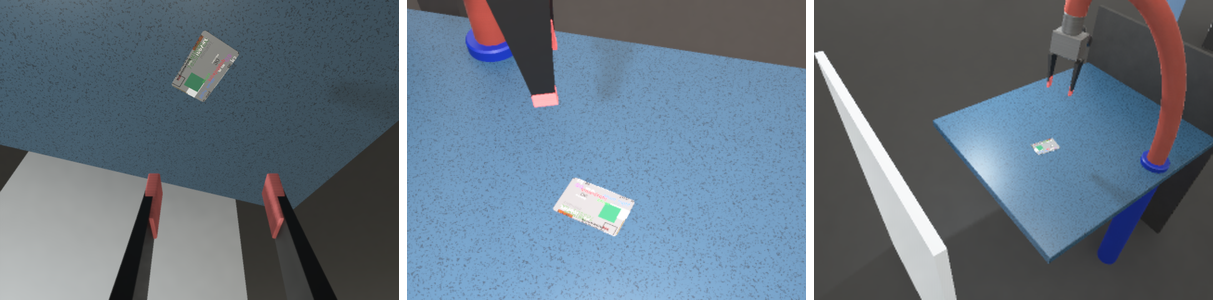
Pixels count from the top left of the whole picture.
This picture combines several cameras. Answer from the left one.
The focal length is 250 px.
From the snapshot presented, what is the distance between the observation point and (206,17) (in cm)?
28.5

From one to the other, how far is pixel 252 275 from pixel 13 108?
8.922 feet

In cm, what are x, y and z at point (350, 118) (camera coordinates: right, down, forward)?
(23.5, -4.9, 38.5)

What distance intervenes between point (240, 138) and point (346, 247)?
2235 mm

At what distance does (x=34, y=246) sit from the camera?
0.568 m

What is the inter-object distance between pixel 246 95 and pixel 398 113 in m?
0.238

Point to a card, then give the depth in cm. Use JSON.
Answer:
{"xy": [204, 66], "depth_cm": 32.5}

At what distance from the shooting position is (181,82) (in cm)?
34.1

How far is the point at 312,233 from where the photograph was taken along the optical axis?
193.4 centimetres

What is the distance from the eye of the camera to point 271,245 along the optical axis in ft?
6.850

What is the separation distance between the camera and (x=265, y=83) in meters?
0.343

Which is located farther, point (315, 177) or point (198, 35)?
point (315, 177)

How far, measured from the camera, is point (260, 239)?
2009mm

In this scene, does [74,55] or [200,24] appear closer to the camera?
[200,24]

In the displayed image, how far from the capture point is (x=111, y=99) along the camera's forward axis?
36.2 cm

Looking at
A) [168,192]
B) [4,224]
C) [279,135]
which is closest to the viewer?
[279,135]

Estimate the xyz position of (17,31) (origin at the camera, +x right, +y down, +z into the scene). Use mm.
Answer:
(-217, -141, 296)

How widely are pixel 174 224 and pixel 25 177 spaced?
0.426m
